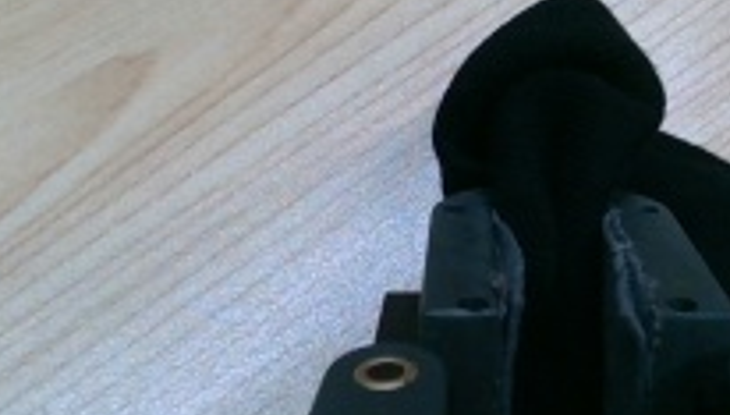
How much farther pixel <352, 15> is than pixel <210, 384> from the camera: 29 millimetres.
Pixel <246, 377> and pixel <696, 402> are 62 millimetres apart.
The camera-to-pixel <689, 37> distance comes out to 133 millimetres.
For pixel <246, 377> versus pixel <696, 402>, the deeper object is pixel <246, 377>.
